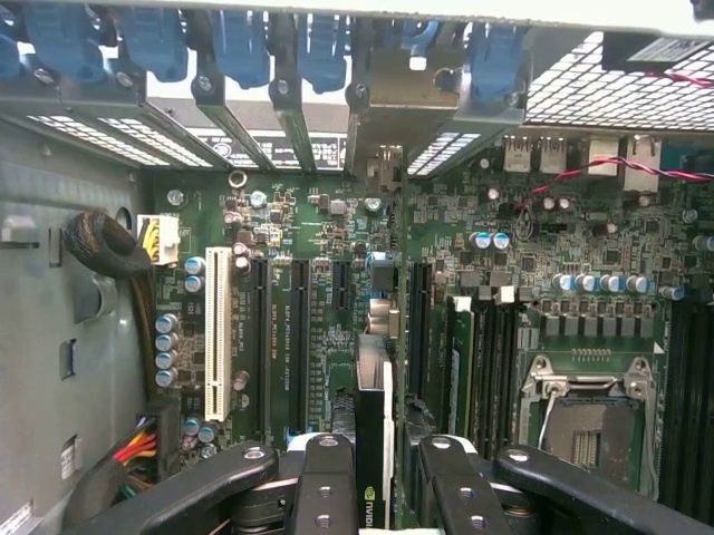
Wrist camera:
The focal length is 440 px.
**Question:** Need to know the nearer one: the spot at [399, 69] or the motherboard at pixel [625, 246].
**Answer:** the spot at [399, 69]

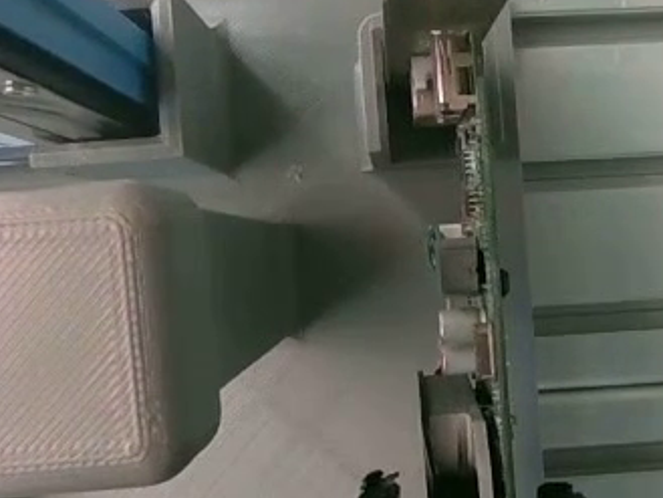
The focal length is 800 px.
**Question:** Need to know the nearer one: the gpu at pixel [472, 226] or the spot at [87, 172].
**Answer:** the gpu at pixel [472, 226]

